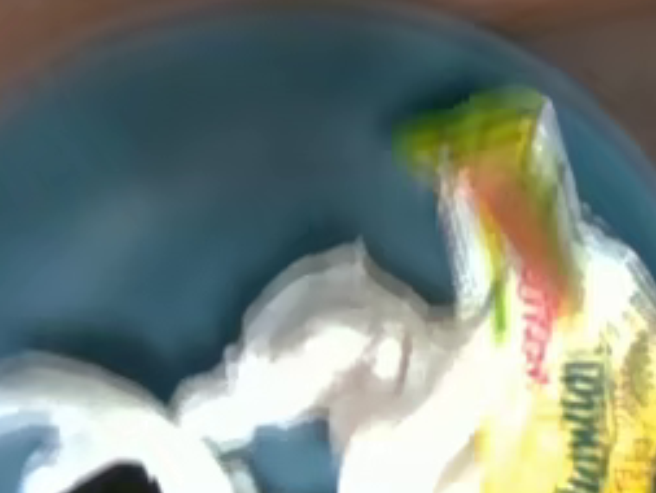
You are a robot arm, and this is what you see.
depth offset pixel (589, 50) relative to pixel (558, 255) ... 5.7 cm
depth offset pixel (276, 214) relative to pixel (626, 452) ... 4.1 cm
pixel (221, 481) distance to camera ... 20.6 cm
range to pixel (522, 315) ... 21.3 cm
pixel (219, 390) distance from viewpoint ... 21.0 cm
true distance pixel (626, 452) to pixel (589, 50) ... 12.7 cm
